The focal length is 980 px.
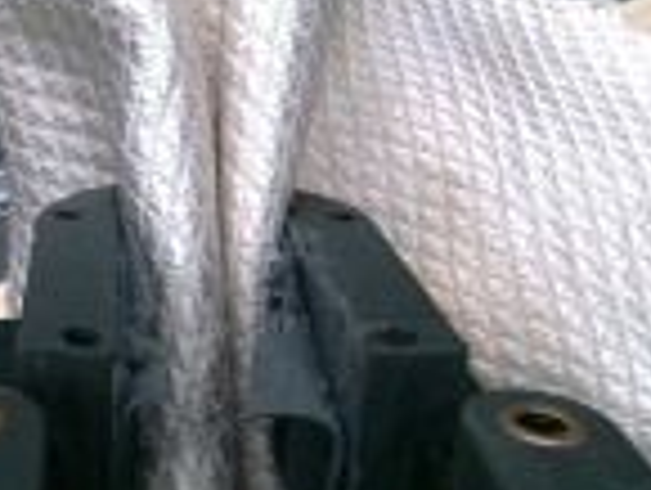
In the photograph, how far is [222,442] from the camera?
0.311 ft

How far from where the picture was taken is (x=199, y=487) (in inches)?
3.65

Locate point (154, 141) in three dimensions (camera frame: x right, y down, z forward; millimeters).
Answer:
(-18, -11, 101)

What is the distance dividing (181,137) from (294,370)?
0.03 metres

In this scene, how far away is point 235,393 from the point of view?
0.317ft

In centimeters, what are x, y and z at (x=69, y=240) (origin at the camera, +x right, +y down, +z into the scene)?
(-2.5, 0.0, 9.2)

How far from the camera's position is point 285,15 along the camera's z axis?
108mm

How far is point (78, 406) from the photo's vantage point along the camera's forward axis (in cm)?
7.6

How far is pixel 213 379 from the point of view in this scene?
0.10 meters

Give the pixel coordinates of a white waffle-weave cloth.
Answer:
(419, 114)

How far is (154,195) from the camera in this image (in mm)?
99

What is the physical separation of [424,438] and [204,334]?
2.5cm

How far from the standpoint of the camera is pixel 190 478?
0.304ft

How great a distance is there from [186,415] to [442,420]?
0.03 m
